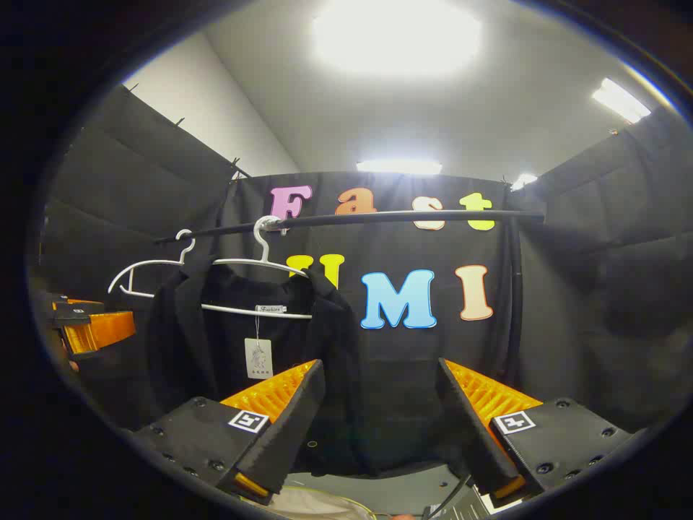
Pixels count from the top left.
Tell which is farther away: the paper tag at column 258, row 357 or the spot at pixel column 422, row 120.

the spot at pixel column 422, row 120

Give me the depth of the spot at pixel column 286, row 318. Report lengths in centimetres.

It's roughly 40.7 cm from the lens.

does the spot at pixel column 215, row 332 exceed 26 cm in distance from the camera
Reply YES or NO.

YES

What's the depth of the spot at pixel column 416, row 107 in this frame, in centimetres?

Somewhere near 185.8 cm.

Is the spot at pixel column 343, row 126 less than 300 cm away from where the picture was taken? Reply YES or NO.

YES

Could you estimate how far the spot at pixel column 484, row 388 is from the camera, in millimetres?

About 86 mm from the camera.

